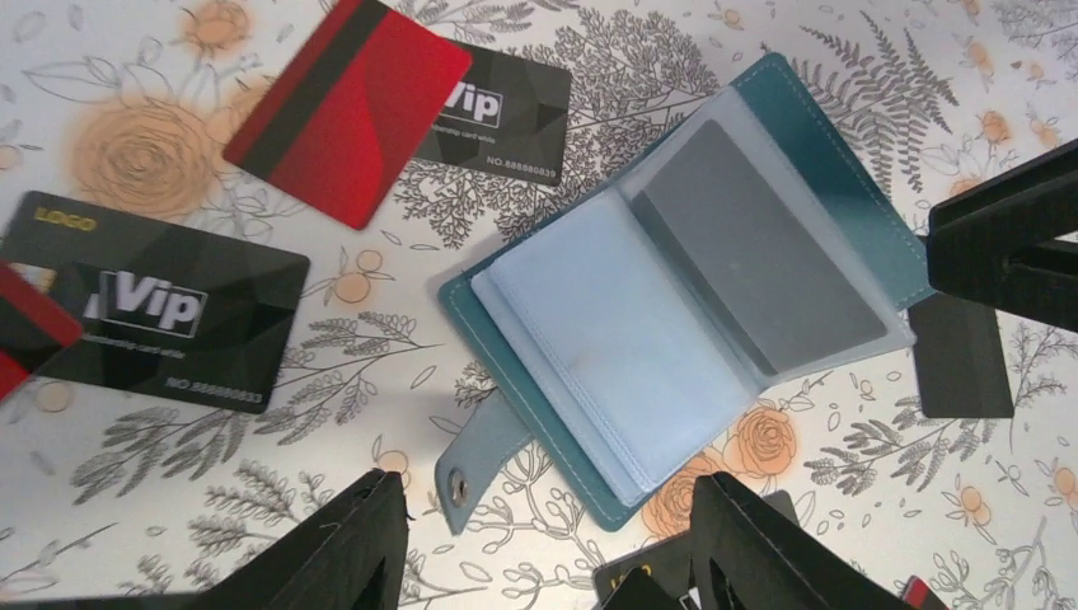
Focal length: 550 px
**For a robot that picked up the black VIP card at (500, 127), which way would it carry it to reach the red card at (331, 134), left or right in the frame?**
left

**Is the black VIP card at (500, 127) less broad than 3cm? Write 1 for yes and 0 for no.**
0

